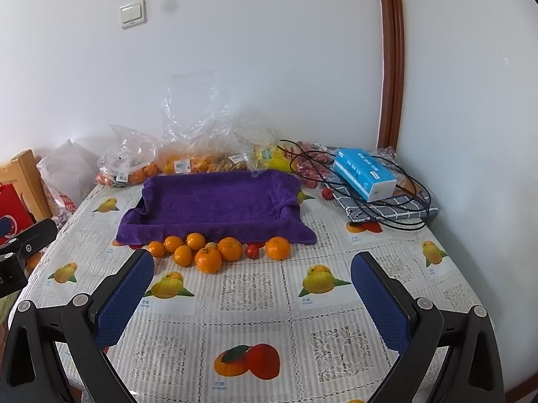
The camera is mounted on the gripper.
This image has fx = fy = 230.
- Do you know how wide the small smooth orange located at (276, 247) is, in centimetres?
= 4.3
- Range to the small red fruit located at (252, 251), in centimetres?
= 38.4
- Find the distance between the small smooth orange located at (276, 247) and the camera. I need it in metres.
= 0.374
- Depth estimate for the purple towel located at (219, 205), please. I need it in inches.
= 20.6
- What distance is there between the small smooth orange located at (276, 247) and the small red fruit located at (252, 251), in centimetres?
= 4.1
